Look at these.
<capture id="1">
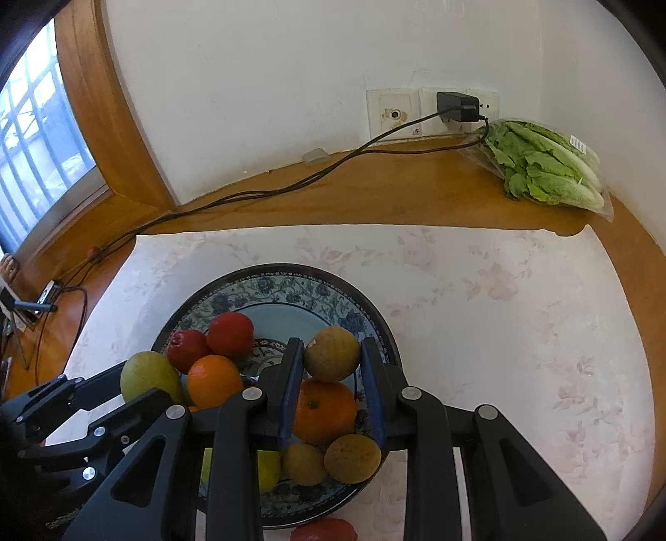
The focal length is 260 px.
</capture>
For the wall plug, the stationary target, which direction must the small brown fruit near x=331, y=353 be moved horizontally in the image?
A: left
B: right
B
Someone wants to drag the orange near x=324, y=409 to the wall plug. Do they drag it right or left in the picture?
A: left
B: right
B
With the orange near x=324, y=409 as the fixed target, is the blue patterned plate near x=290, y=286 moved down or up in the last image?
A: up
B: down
B
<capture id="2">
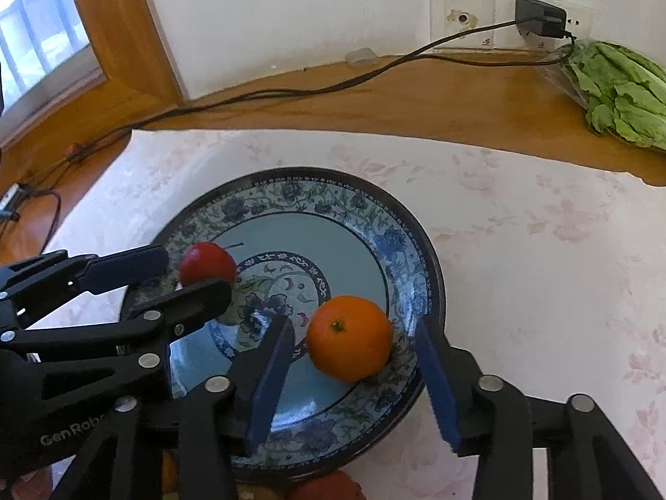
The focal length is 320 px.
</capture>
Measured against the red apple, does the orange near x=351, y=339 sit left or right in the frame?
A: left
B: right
B
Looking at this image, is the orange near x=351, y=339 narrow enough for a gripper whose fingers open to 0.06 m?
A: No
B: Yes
B
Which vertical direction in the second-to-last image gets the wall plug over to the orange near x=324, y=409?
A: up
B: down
B
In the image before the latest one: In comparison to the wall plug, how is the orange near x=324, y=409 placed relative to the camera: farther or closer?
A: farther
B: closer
B
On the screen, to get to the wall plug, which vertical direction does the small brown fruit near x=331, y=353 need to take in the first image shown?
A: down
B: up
B
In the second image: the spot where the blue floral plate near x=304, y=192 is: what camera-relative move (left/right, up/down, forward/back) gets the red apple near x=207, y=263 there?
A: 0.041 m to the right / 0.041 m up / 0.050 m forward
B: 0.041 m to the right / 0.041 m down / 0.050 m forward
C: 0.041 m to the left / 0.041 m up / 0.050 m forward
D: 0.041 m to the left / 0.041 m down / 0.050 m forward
A
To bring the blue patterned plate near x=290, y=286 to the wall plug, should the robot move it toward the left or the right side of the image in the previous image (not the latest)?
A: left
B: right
B
